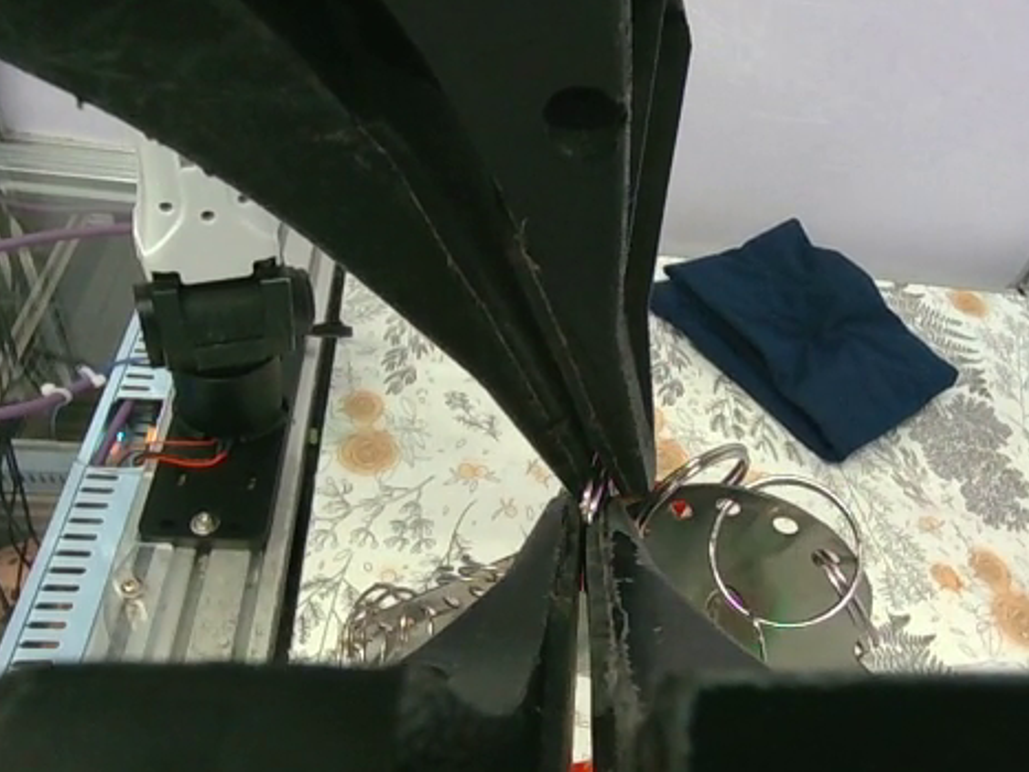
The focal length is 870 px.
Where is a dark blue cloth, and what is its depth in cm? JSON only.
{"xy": [776, 309], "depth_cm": 70.7}
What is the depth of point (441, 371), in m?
0.627
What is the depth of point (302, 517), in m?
0.531
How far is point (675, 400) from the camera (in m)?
0.655
